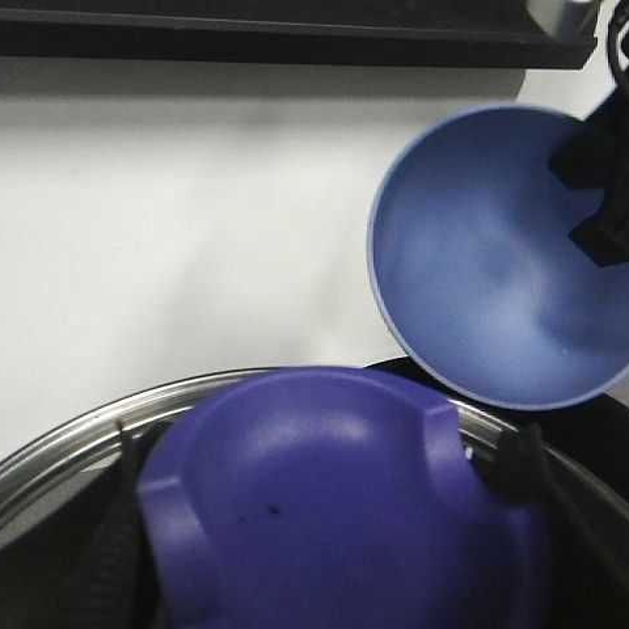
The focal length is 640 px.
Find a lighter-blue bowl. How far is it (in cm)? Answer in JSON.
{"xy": [501, 262], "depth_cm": 35.3}
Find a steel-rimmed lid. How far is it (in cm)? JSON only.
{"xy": [26, 452], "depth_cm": 17.7}
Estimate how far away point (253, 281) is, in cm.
51.3
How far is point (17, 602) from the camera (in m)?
0.063
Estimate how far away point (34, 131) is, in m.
0.416
